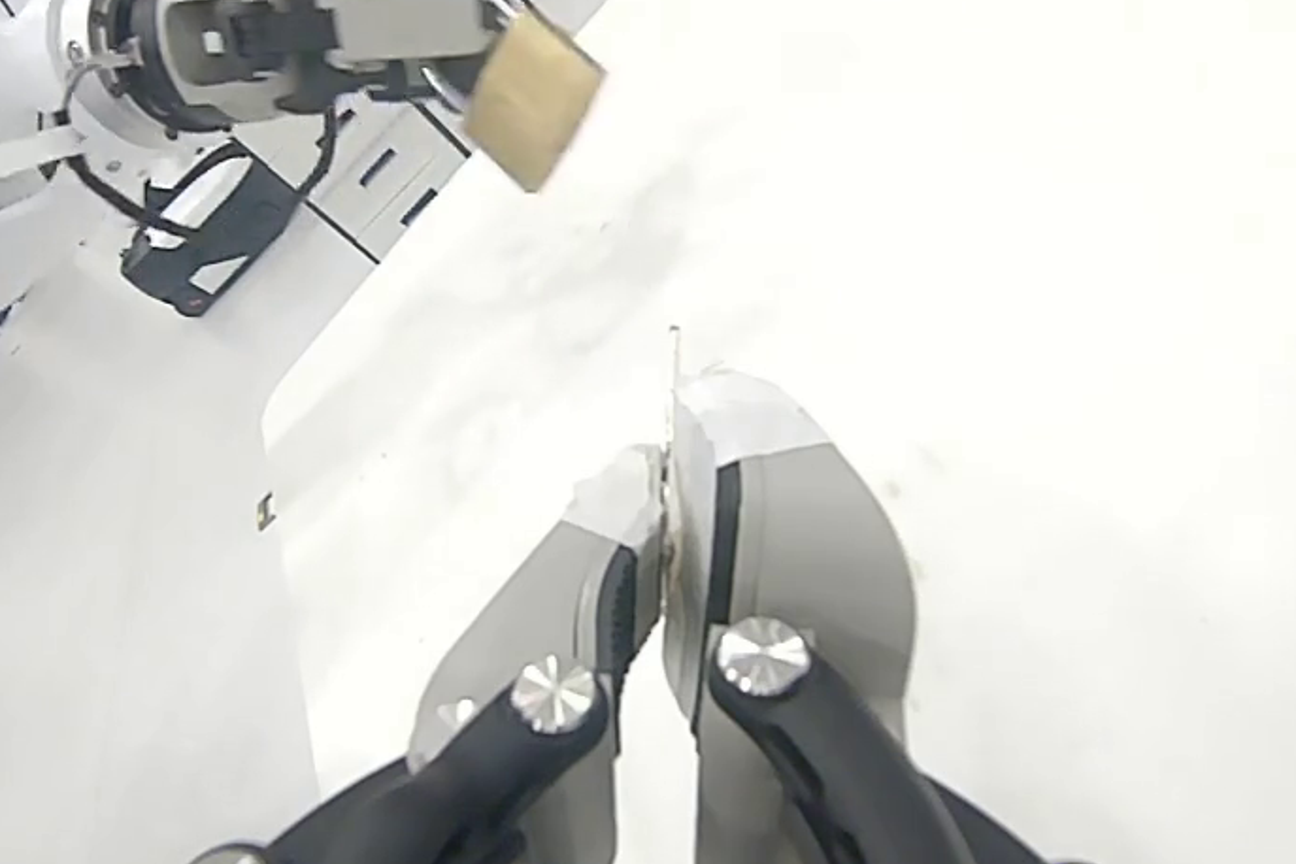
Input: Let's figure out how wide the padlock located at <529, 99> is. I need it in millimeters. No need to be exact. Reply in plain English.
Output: Measured across, the padlock located at <529, 99> comes to 36 millimeters.
